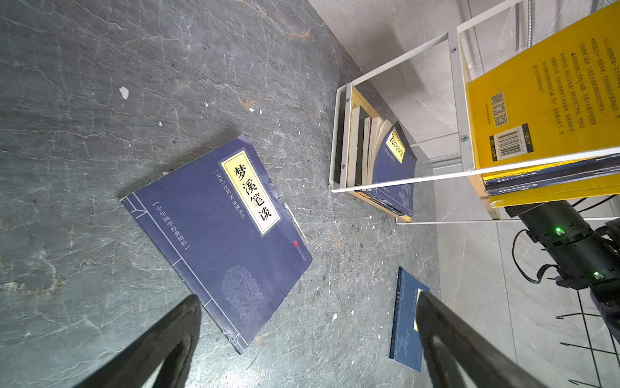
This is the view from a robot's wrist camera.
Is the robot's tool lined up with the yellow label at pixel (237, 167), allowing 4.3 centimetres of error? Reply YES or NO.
NO
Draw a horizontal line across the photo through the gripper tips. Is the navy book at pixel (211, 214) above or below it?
above
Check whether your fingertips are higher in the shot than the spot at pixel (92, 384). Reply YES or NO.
YES
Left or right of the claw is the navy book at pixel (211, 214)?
left
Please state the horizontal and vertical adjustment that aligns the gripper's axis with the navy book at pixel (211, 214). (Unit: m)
left by 0.10 metres; down by 0.04 metres
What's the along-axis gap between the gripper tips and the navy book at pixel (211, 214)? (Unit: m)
0.13 metres
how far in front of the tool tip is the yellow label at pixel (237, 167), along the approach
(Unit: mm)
171 millimetres
